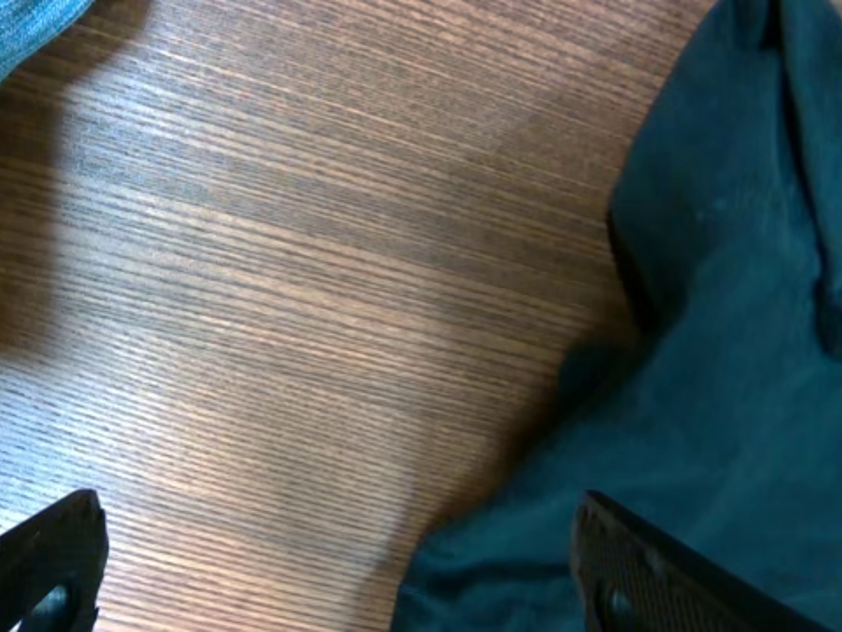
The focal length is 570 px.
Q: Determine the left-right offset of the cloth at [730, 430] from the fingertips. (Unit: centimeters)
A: For the cloth at [730, 430]: 11.8 cm right.
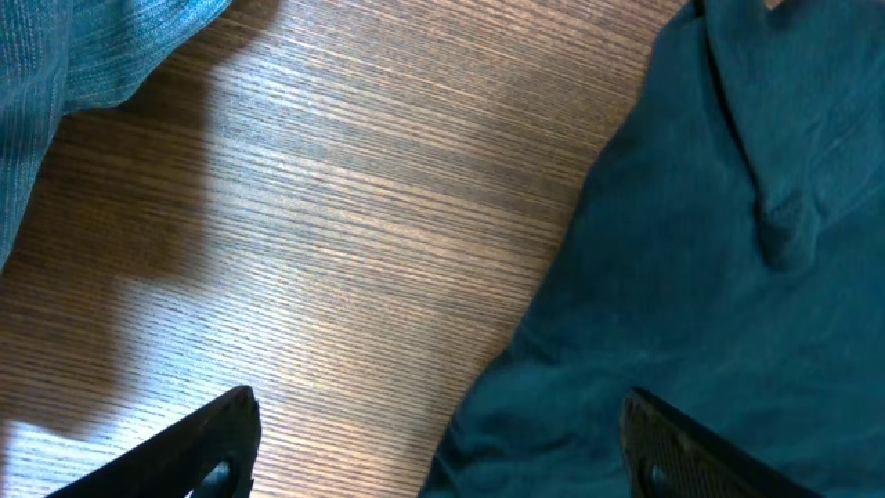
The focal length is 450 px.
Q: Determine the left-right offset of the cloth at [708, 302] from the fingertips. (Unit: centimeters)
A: For the cloth at [708, 302]: 10.2 cm right.
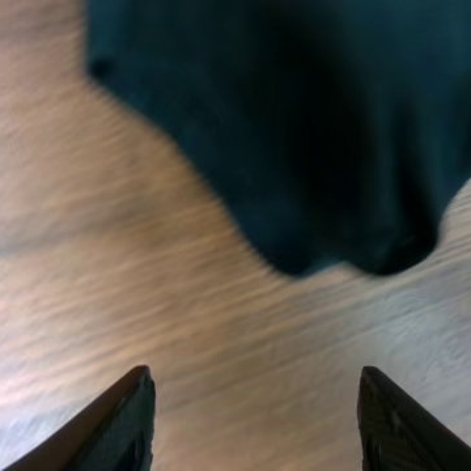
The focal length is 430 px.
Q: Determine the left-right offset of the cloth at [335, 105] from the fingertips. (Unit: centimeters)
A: For the cloth at [335, 105]: 2.5 cm right.
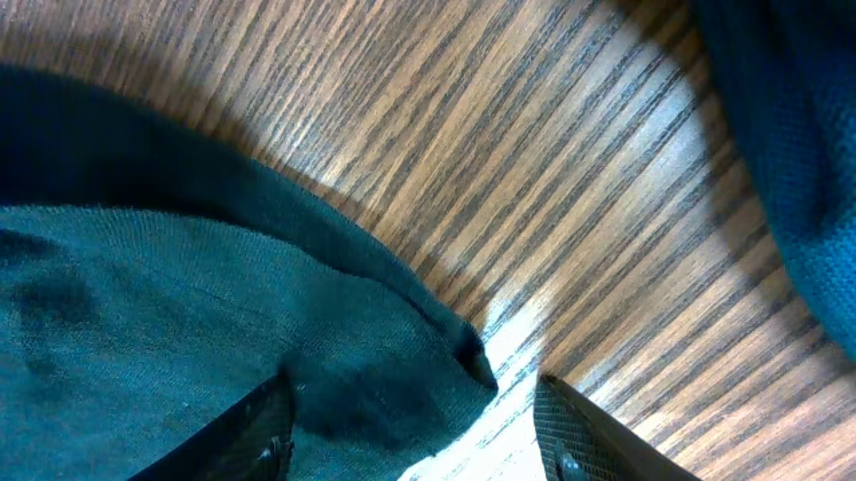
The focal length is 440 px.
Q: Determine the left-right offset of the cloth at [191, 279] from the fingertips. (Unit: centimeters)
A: For the cloth at [191, 279]: 4.3 cm left.
